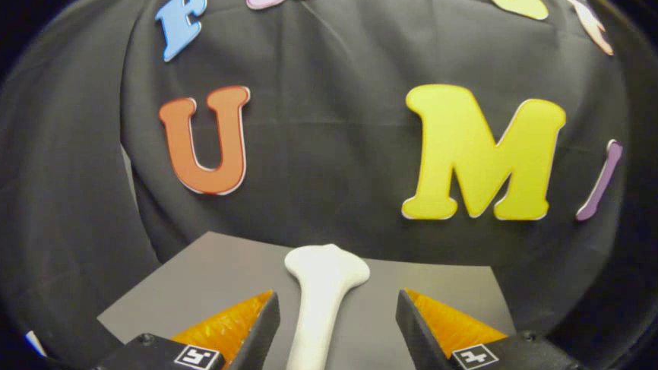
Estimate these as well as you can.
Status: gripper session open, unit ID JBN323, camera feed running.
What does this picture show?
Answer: Two gripper fingers with orange inner faces reach toward a smooth white object with a flared end on a grey surface, with colourful letters on dark cloth behind it.
What depth does the camera see the grey mat near (206, 279) at? In mm, please. Digits only.
Answer: 285
Which has the larger distance to the camera, the point near (318, 317) or the surface at (393, 122)?
Answer: surface at (393, 122)
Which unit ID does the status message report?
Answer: JBN323
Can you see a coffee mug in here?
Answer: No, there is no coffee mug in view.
Compare the surface at (149, 244) with the surface at (311, 177): which one is closer to the camera?
Answer: surface at (311, 177)
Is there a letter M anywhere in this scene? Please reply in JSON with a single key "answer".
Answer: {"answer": "yes"}
